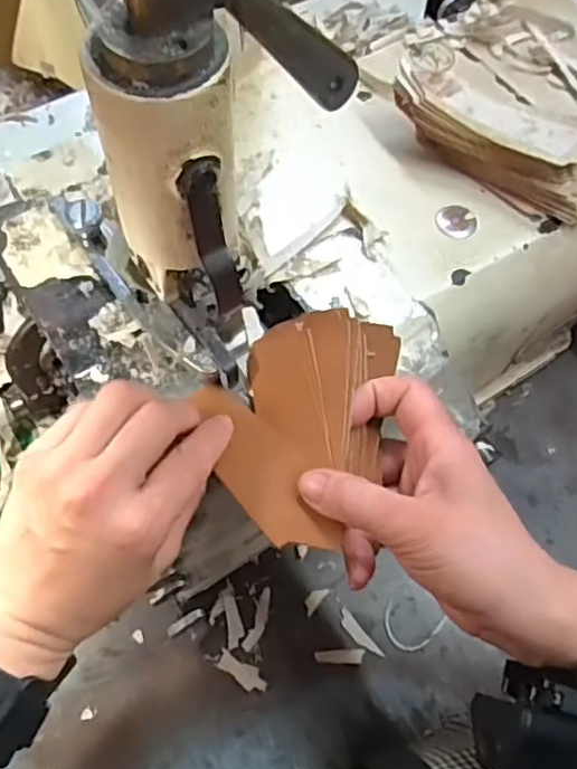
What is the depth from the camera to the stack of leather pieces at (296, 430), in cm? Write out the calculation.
Edges: (313, 311), (313, 549)
Real span across the line of sight ≈ 11.7 cm
Span in the image = 549 - 311 = 238 px
Focal length ≈ 670 px
Distance from the camera = focal length · real span / span in the image = 670 · 11.7 / 238 = 32.9 cm
